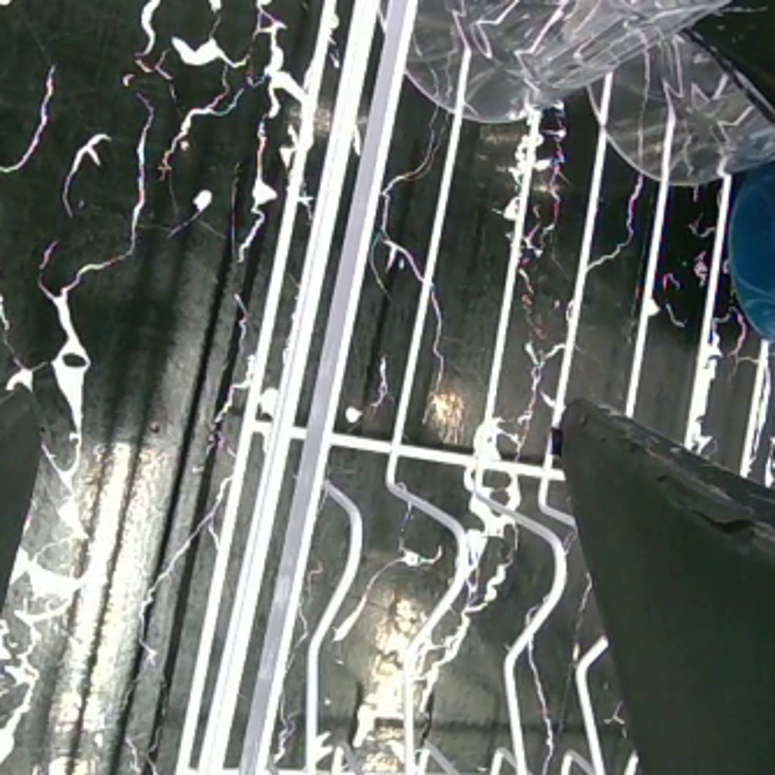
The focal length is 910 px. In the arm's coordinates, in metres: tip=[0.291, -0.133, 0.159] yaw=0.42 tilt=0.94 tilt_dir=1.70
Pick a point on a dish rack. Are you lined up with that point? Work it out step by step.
Dish rack: pixel (302, 762)
Spot straight below the gripper: (131, 365)
Gap right in the image ~ 0.061 m
Gap up in the image ~ -0.138 m
Image right, in the arm's axes = (cos(yaw), sin(yaw)) = (cos(0.42), sin(0.42)) = (0.913, 0.408)
Image up, in the arm's axes = (-sin(yaw), cos(yaw)) = (-0.408, 0.913)
Move = gap right * image right + gap up * image up = 0.061 * (0.913, 0.408) + (-0.138) * (-0.408, 0.913) = (0.112, -0.101) m
Goal = tip + move = (0.291, -0.133) + (0.112, -0.101) = (0.403, -0.234) m
Length of the move = sqrt(0.112**2 + (-0.101)**2) = 0.151 m
Lined up (within 0.02 m)? 0.151 >= 0.02, so no
